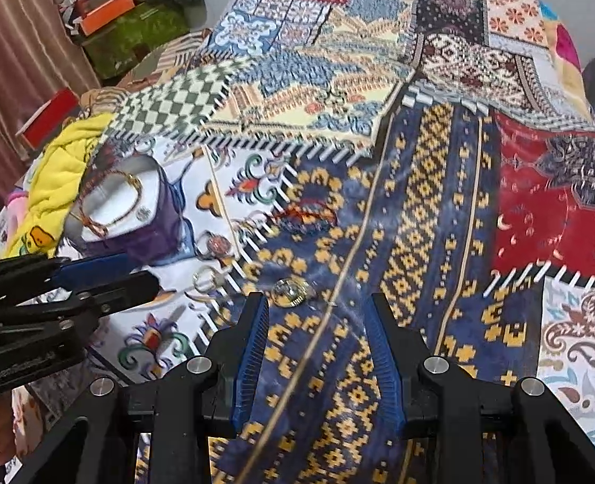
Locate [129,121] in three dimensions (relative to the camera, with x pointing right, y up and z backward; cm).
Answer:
(-19.7, 13.7, -32.8)

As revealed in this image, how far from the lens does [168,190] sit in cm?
23.2

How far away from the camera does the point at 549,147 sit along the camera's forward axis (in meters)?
0.18

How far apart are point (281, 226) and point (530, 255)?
0.525ft

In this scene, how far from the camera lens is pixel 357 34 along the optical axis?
1.589 ft

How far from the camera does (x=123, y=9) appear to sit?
107.8 cm

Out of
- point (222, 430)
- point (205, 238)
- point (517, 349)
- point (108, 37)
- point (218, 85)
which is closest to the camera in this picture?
point (222, 430)

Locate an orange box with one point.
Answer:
[105, 12]

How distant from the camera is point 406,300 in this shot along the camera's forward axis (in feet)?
0.59

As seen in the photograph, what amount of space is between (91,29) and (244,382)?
1.72 metres

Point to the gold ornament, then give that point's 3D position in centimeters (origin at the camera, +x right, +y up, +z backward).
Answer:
(291,290), at (-0.4, -2.9, -19.4)

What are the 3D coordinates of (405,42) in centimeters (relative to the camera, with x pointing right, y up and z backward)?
(18.2, 34.0, -46.4)

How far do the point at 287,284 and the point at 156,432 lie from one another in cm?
14.3

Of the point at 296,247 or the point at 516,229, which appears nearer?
the point at 516,229

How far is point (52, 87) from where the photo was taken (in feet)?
4.16

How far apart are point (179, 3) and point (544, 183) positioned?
1.86 metres

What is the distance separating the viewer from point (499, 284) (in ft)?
0.47

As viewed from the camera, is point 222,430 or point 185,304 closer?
point 222,430

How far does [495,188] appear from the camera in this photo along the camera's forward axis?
19.2 cm
